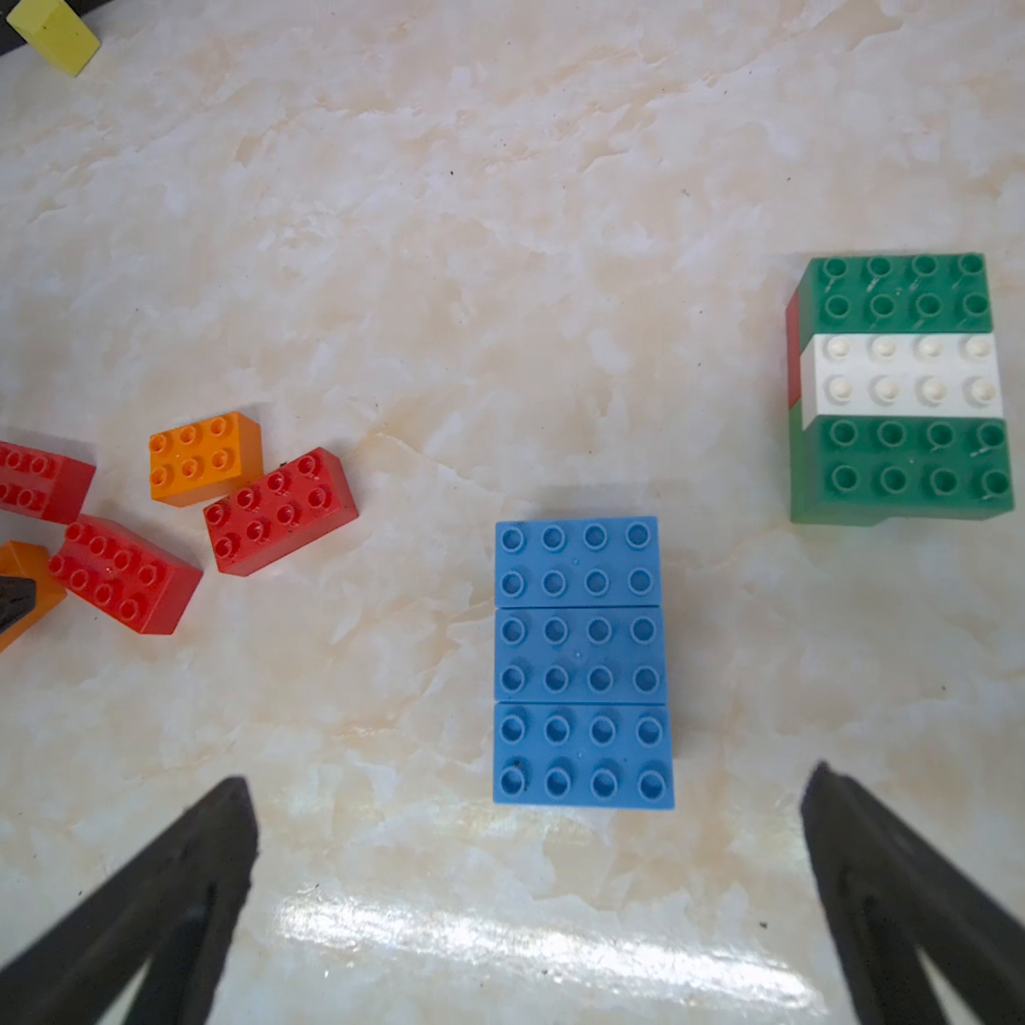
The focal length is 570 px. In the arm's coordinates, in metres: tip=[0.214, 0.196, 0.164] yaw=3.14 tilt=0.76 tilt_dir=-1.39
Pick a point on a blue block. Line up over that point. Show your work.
Blue block: pixel (585, 656)
Spot straight below the gripper: (594, 744)
Error right in the picture ≈ -0.003 m
Error up in the picture ≈ 0.028 m
Picture right, in the arm's axes = (cos(yaw), sin(yaw)) = (cos(3.14), sin(3.14)) = (-1.000, 0.002)
Picture up, in the arm's axes = (-sin(yaw), cos(yaw)) = (-0.002, -1.000)
Move = error right × picture right + error up × picture up = -0.003 × (-1.000, 0.002) + 0.028 × (-0.002, -1.000) = (0.003, -0.028) m
Goal = tip + move = (0.214, 0.196) + (0.003, -0.028) = (0.217, 0.168) m
Distance to move = √(0.003² + (-0.028)²) = 0.028 m
Lined up already (within 0.02 m)? 0.028 ≥ 0.02, so no
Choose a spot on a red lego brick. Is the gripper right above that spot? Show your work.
Red lego brick: pixel (289, 506)
Spot straight below the gripper: (594, 744)
Error right in the picture ≈ -0.140 m
Error up in the picture ≈ 0.091 m
Picture right, in the arm's axes = (cos(yaw), sin(yaw)) = (cos(3.14), sin(3.14)) = (-1.000, 0.002)
Picture up, in the arm's axes = (-sin(yaw), cos(yaw)) = (-0.002, -1.000)
Move = error right × picture right + error up × picture up = -0.140 × (-1.000, 0.002) + 0.091 × (-0.002, -1.000) = (0.140, -0.091) m
Goal = tip + move = (0.214, 0.196) + (0.140, -0.091) = (0.354, 0.105) m
Distance to move = √(0.140² + (-0.091)²) = 0.167 m
Lined up (within 0.02 m)? 0.167 ≥ 0.02, so no
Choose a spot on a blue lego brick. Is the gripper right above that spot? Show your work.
Blue lego brick: pixel (568, 564)
Spot straight below the gripper: (594, 744)
Error right in the picture ≈ -0.009 m
Error up in the picture ≈ 0.061 m
Picture right, in the arm's axes = (cos(yaw), sin(yaw)) = (cos(3.14), sin(3.14)) = (-1.000, 0.002)
Picture up, in the arm's axes = (-sin(yaw), cos(yaw)) = (-0.002, -1.000)
Move = error right × picture right + error up × picture up = -0.009 × (-1.000, 0.002) + 0.061 × (-0.002, -1.000) = (0.009, -0.061) m
Goal = tip + move = (0.214, 0.196) + (0.009, -0.061) = (0.223, 0.135) m
Distance to move = √(0.009² + (-0.061)²) = 0.062 m
Lined up (within 0.02 m)? 0.062 ≥ 0.02, so no
